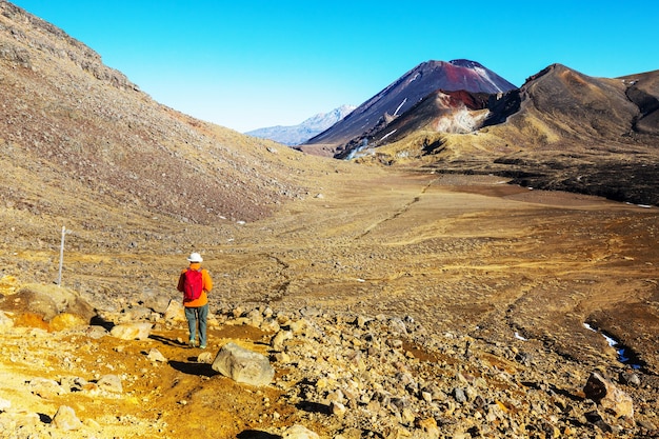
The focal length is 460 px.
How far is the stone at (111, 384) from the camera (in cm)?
573.0
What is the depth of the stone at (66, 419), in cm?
430.7
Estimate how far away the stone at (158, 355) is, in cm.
686.3
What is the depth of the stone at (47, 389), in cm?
519.1
